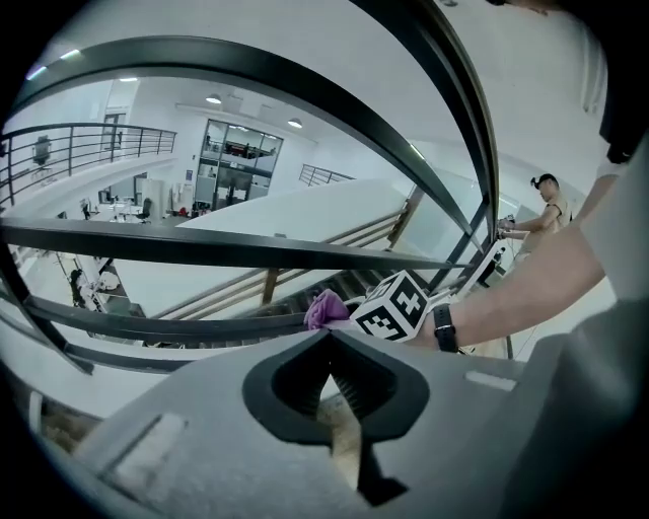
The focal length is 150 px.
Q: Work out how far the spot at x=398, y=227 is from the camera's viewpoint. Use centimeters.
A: Close to 260.7 cm.
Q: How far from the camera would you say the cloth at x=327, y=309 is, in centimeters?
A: About 30.6 cm.
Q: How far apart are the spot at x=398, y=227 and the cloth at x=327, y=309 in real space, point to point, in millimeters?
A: Just about 2723 mm.
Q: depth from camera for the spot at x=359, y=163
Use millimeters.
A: 3834 mm.
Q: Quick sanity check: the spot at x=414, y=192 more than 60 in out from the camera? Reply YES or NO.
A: YES
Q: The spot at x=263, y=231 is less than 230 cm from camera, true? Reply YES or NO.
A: YES
